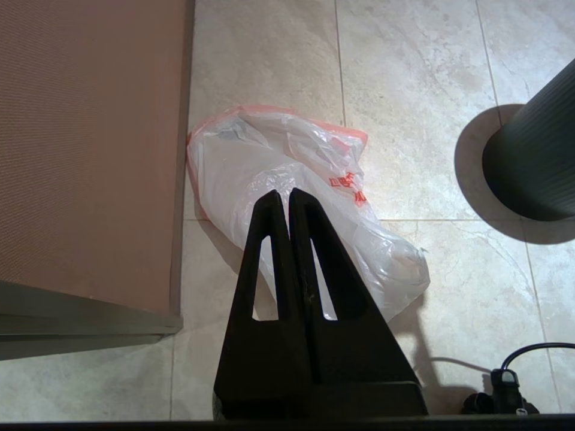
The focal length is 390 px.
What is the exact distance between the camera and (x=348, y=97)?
2.619 ft

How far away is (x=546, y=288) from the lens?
2.343 feet

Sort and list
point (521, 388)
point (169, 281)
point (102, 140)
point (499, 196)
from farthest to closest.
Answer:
point (499, 196) > point (521, 388) > point (169, 281) > point (102, 140)

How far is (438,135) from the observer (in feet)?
2.601

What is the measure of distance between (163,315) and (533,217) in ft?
2.197

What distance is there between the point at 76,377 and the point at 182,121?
461 millimetres

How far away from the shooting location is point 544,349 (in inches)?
26.84

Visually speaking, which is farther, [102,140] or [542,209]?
[542,209]

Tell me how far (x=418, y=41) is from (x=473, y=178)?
0.322 metres

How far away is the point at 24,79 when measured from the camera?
23.4 centimetres

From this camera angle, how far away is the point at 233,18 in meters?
0.829

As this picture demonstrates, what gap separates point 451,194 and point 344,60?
1.126 ft

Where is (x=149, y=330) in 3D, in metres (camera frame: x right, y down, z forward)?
(-0.176, 0.146, 0.480)

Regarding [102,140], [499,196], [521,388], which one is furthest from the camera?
[499,196]

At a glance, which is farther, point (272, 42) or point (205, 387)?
point (272, 42)

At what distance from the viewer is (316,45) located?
0.830 metres

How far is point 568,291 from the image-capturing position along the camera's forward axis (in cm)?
71.7

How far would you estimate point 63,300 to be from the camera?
0.879 feet

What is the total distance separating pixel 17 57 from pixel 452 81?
81.2 cm

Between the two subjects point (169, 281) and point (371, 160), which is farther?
point (371, 160)

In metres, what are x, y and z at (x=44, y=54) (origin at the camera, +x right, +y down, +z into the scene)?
(-0.170, -0.113, 0.258)

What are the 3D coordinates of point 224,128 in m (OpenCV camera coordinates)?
(-0.119, -0.161, 0.718)

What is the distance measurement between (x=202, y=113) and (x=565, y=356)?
0.757 metres
